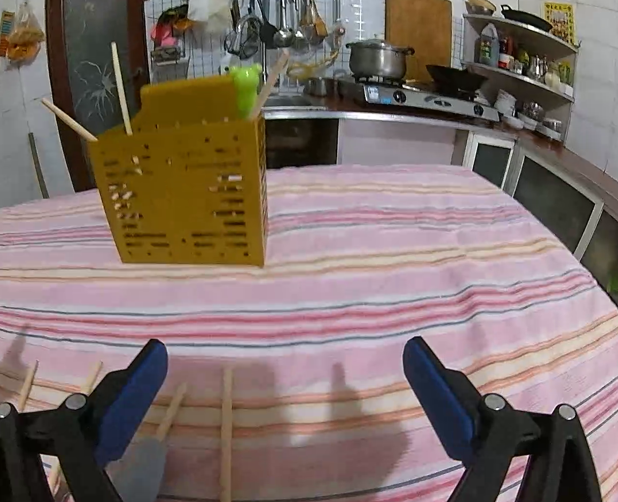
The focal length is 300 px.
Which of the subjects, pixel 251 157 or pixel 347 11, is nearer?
pixel 251 157

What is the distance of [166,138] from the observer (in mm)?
199

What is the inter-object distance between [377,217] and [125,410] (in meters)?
0.31

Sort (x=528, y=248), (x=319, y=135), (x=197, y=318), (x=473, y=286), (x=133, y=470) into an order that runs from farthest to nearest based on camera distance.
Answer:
(x=319, y=135) > (x=528, y=248) > (x=473, y=286) > (x=197, y=318) > (x=133, y=470)

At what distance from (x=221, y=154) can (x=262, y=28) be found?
48.27 inches

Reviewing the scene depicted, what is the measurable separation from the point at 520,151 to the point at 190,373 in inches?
60.00

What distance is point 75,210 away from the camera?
34.1 cm

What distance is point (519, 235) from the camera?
31.0 cm

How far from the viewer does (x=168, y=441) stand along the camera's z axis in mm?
132

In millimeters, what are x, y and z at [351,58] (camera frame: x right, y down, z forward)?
(197, -811, 1067)

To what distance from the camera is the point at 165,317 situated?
0.685 feet

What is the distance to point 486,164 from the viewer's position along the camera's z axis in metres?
1.17

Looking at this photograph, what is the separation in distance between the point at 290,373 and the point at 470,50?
6.510 ft

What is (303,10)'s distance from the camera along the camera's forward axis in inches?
42.36

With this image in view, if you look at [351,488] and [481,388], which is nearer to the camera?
[351,488]

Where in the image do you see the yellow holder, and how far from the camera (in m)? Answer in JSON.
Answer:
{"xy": [186, 197], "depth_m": 0.229}

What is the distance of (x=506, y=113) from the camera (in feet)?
4.54

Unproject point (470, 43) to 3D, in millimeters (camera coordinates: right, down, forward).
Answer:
(1008, -1239, 1283)
